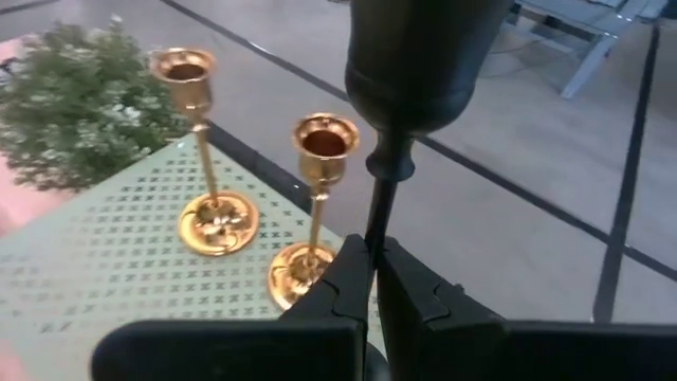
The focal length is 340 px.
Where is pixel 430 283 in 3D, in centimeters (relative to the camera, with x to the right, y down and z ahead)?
(1.9, 1.9, 7.3)

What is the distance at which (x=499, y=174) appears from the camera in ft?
5.66

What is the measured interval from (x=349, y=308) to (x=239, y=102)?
187.5 centimetres

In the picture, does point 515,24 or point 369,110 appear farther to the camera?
point 515,24

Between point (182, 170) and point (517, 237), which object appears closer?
point (182, 170)

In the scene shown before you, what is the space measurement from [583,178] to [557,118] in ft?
1.70

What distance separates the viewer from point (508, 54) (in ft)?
8.43

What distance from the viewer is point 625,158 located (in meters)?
1.97

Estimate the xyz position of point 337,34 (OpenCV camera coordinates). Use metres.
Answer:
(-0.007, -1.109, 2.396)

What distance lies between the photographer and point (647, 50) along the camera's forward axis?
9.770ft

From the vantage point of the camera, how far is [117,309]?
0.813 feet

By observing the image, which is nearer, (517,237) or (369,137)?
(517,237)

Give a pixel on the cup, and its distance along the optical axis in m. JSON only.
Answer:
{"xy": [423, 64], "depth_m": 0.071}

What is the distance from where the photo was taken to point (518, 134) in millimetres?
1958

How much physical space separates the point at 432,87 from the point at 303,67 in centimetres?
214.5

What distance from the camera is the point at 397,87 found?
7.5cm

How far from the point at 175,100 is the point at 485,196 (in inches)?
64.23

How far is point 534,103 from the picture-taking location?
2.20m
